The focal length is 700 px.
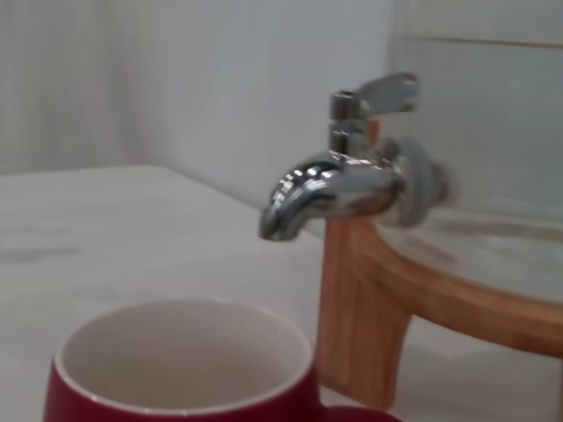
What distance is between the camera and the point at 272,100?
63.1cm

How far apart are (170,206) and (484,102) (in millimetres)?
459

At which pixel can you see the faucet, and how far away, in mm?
[340, 175], 246 mm

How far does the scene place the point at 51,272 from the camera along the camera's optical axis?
501mm

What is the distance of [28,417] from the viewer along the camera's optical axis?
0.335 meters

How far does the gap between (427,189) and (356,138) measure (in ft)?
0.101

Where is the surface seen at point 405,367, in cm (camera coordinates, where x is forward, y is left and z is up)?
(39.7, -6.9, -8.8)

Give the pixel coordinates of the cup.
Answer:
[184,416]

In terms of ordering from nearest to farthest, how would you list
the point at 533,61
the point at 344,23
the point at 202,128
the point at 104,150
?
the point at 533,61
the point at 344,23
the point at 202,128
the point at 104,150

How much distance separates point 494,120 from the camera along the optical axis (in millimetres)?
239

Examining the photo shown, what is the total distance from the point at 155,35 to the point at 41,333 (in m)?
0.479

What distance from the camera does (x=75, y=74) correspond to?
103.5 cm

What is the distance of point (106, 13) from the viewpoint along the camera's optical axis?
913 mm

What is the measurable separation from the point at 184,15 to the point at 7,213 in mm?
276

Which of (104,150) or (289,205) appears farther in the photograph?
(104,150)

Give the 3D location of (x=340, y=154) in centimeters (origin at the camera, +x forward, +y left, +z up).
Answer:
(24.8, -2.1, 2.0)

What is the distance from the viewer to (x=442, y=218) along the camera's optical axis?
25.7 cm

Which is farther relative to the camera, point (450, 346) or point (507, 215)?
point (450, 346)

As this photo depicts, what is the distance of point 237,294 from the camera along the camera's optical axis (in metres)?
0.477
